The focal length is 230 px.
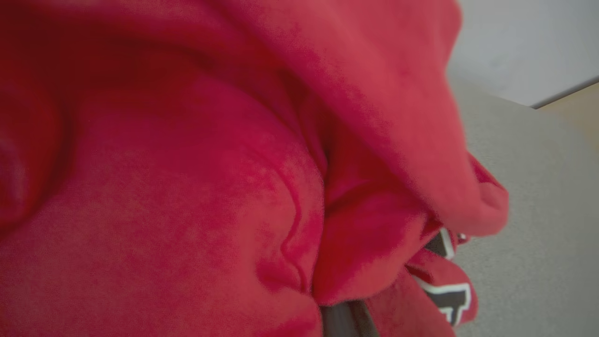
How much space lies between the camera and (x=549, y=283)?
0.178 m

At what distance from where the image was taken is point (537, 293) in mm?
171

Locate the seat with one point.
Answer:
(537, 187)

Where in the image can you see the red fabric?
[187, 164]
